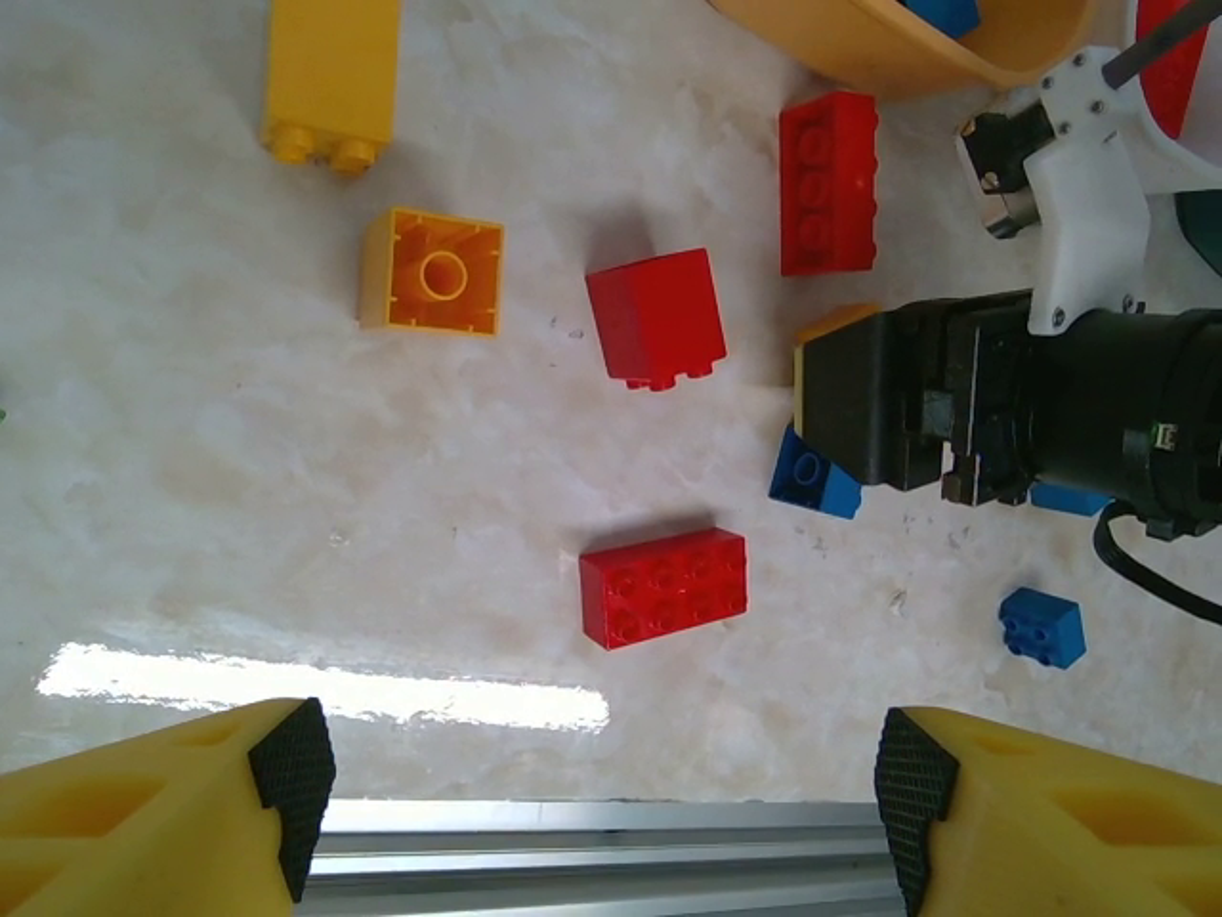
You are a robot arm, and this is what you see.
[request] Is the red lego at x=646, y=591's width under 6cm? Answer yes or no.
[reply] yes
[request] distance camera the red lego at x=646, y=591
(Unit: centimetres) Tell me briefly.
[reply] 27.5cm.
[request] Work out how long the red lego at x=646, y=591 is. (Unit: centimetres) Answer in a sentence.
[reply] I'd guess 6.5cm.
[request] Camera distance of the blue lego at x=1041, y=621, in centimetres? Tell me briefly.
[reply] 38.8cm.
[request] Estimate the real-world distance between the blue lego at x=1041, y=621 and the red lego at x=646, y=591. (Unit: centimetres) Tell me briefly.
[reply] Estimated: 24.4cm.
